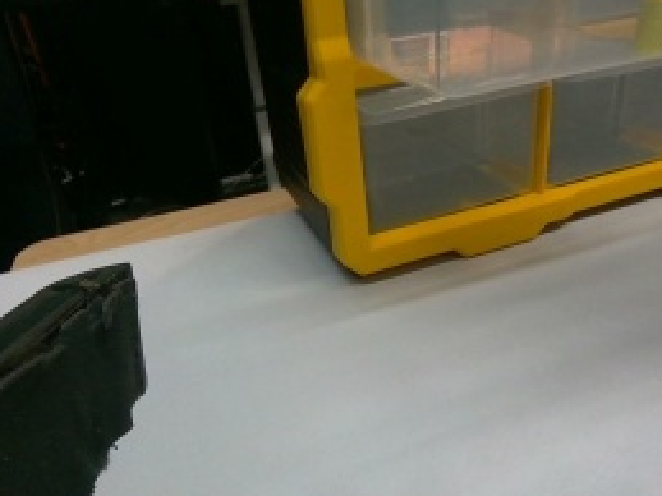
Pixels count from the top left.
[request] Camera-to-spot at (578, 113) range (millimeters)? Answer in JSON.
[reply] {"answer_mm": 330}
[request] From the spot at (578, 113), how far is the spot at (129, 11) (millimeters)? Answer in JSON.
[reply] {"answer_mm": 1545}
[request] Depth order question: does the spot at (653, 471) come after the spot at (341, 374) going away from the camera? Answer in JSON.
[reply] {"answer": false}
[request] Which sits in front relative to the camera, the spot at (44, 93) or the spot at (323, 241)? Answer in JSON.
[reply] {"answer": "spot at (323, 241)"}
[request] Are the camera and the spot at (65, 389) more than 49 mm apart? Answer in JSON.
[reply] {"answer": true}
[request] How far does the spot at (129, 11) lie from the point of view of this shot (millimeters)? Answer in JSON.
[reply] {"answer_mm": 1581}
